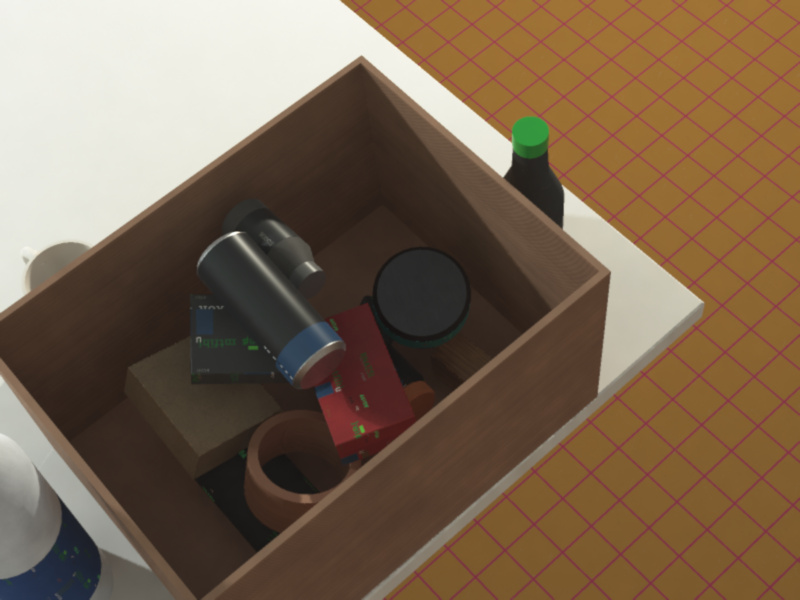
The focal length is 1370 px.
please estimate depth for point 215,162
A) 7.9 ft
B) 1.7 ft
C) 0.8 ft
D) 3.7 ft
D
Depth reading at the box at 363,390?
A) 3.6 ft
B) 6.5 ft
A
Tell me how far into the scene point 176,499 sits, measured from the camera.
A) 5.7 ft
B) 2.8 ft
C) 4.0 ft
C
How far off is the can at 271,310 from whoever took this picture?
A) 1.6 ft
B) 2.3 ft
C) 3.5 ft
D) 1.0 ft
C
